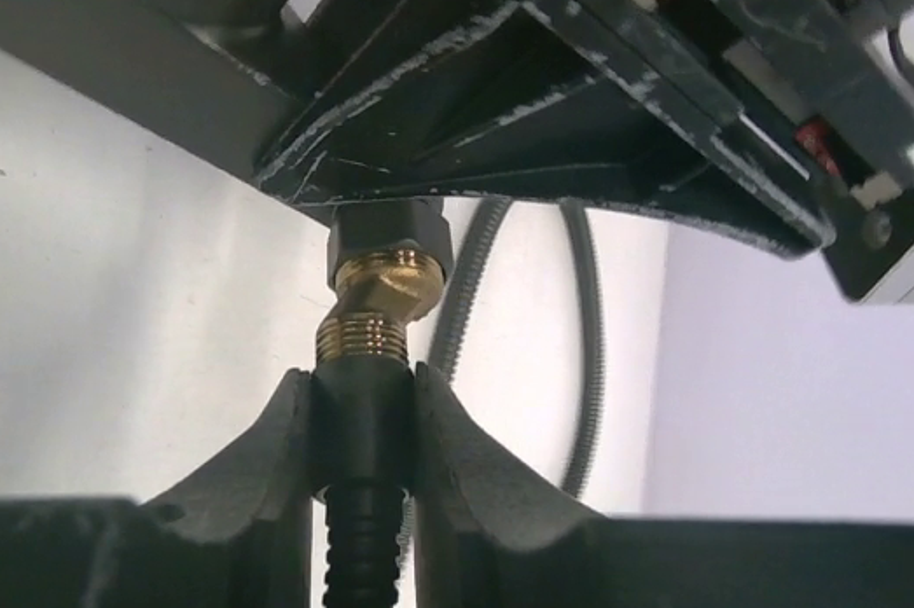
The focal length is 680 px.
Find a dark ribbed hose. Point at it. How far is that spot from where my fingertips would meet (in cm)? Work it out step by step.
Where the fingertips would meet: pixel (368, 385), depth: about 14.9 cm
Dark ribbed hose: pixel (362, 512), depth: about 11.8 cm
Ahead = object depth - fingertip depth = 11.8 - 14.9 = -3.1 cm
Right of the fingertips: about -0.1 cm
Down from the fingertips: about 1.8 cm
Total distance = sqrt(ahead^2 + right^2 + down^2) = sqrt((-3.1)^2 + (-0.1)^2 + 1.8^2) = 3.6 cm
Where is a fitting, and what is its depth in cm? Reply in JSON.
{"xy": [390, 287], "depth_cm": 14.8}
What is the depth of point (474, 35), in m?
0.10
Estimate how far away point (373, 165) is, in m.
0.14
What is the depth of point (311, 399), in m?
0.13
